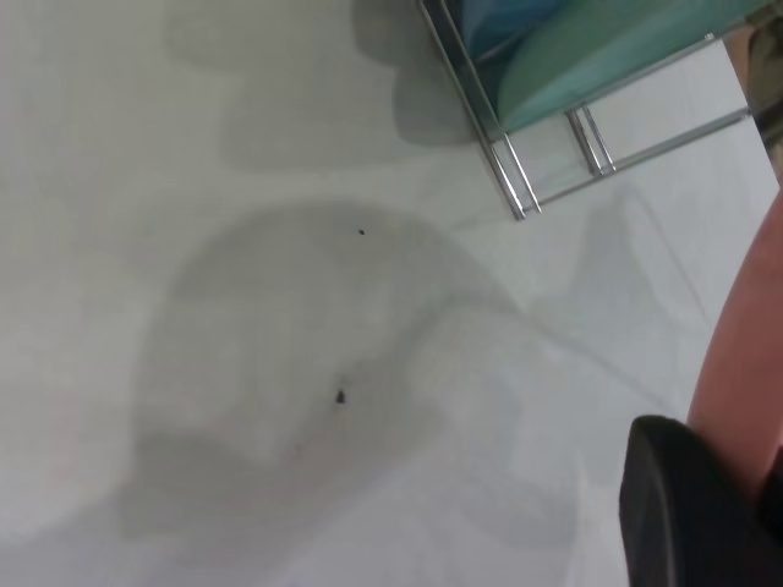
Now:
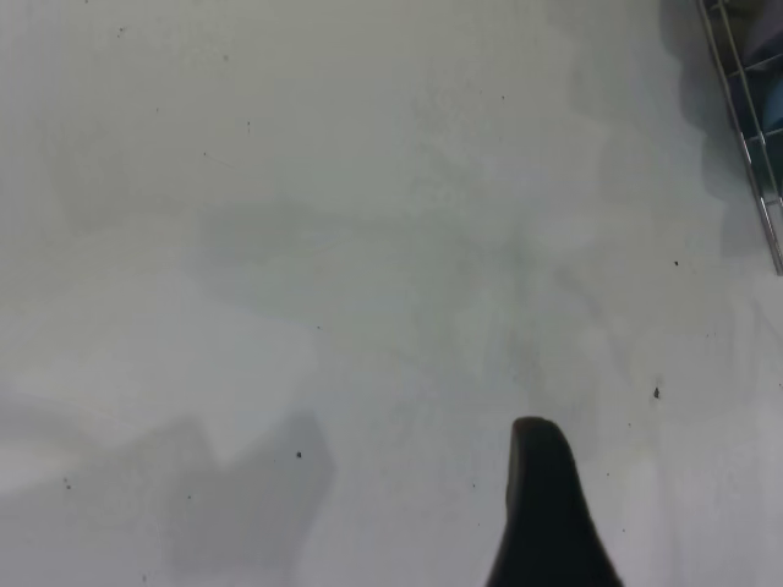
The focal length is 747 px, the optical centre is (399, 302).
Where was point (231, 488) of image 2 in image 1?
out of view
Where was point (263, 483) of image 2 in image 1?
out of view
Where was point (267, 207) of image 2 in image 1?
out of view
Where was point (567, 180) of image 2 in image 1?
[167, 152]
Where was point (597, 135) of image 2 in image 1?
[217, 88]
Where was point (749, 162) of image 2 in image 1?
[463, 96]
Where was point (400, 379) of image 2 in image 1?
out of view
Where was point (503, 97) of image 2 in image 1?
[36, 54]
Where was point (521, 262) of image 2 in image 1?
[88, 273]
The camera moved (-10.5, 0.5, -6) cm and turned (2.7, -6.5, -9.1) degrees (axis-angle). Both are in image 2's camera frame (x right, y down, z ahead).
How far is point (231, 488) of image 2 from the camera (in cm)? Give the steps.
Same point in image 1: out of view, so can't triangulate
Depth ≈ 19.2 cm
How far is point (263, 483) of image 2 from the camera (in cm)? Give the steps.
Same point in image 1: out of view, so can't triangulate
Depth ≈ 19.7 cm
